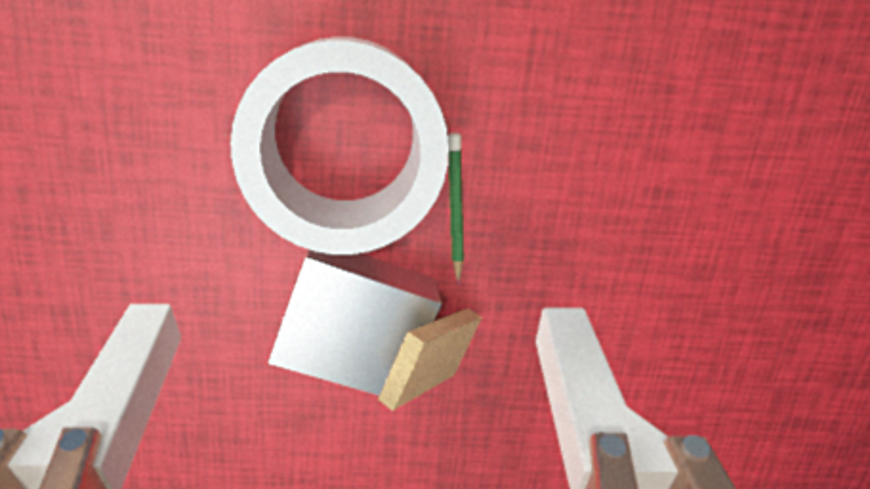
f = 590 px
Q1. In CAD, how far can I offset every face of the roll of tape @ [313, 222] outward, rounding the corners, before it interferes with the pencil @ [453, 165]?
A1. 0.5 centimeters

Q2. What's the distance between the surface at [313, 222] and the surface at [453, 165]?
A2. 8.6 centimeters

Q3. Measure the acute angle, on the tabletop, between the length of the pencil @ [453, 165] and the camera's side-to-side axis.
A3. 88°

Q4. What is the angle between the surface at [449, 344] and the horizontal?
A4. 51°

